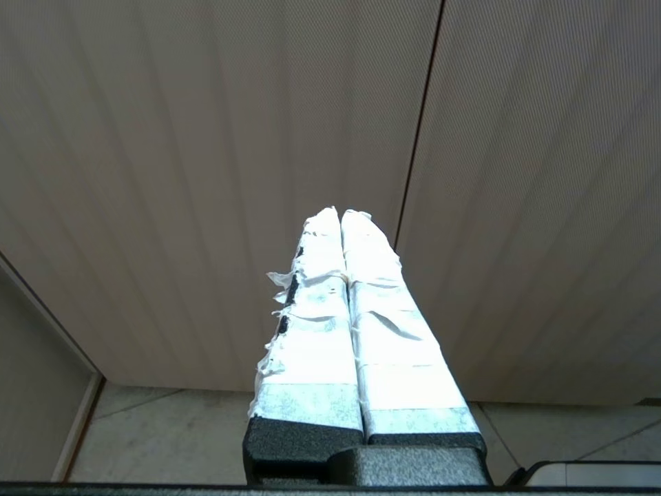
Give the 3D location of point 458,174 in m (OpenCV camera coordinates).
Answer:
(0.102, -0.059, 0.368)

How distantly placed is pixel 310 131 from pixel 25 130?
0.226m

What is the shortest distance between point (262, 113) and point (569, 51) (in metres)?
0.204

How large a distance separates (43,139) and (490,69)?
0.340 meters

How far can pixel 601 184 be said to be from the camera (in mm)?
375

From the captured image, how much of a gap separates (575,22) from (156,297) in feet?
1.522

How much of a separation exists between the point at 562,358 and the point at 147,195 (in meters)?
0.551

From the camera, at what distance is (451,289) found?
489 mm

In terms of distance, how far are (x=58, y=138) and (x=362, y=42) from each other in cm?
24.7

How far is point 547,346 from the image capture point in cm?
58.0

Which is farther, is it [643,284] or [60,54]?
[643,284]

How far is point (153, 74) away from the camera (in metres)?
0.303

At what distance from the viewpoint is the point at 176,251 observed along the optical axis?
44.6cm

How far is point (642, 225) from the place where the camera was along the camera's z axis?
41.0 cm

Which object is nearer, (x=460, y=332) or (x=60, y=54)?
(x=60, y=54)

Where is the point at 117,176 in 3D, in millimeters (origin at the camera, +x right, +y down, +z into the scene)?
(-182, -61, 371)

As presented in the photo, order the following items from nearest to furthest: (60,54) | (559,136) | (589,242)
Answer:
(60,54) < (559,136) < (589,242)

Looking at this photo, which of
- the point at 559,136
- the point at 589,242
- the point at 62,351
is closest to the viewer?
the point at 559,136

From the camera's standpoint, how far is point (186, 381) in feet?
2.281

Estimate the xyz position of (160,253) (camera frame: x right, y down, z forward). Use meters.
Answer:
(-0.174, 0.005, 0.449)

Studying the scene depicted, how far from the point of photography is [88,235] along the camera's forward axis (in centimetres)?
43.1

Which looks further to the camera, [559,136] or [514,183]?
[514,183]

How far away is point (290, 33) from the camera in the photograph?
282mm
